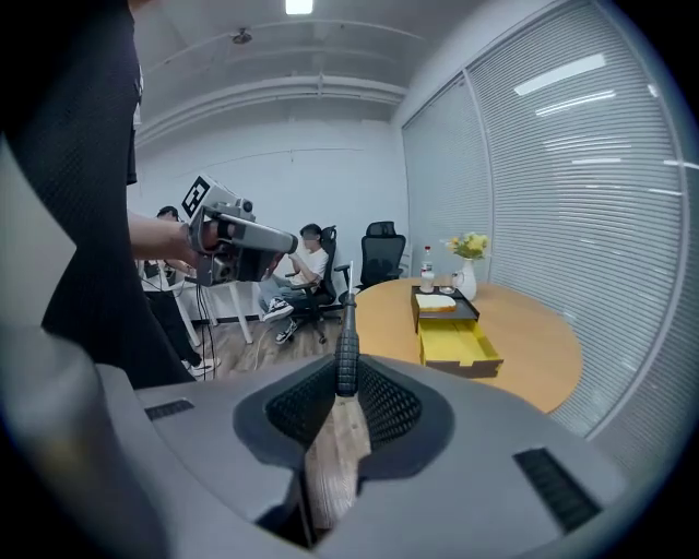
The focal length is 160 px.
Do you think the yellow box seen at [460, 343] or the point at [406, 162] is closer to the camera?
the yellow box seen at [460, 343]
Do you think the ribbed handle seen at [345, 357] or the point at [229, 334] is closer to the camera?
the ribbed handle seen at [345, 357]
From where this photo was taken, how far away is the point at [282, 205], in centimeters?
around 179.8 centimeters
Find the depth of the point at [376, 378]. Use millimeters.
around 82 millimeters
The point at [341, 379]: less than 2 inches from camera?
no
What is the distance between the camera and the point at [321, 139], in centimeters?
around 169.0 centimeters
